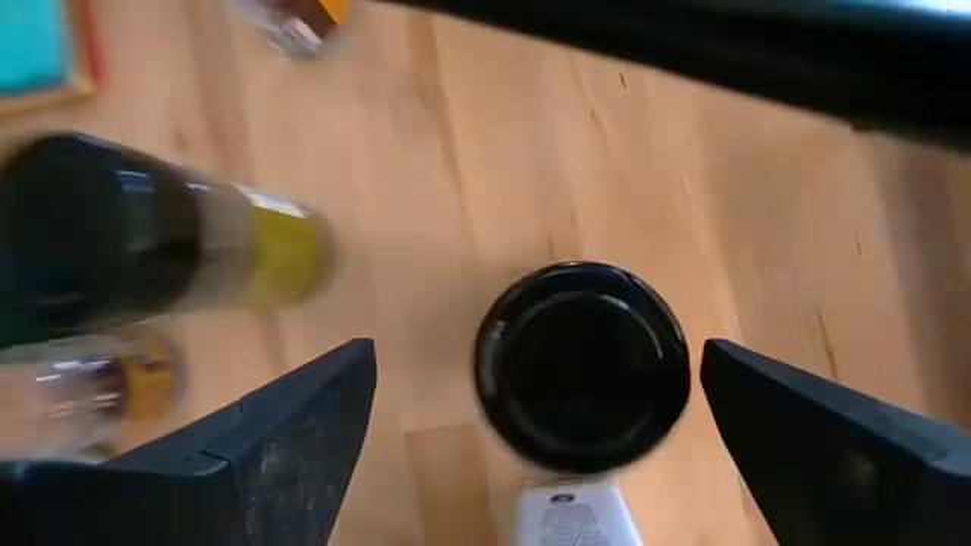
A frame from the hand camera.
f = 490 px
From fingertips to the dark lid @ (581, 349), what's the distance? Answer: 0.012 metres
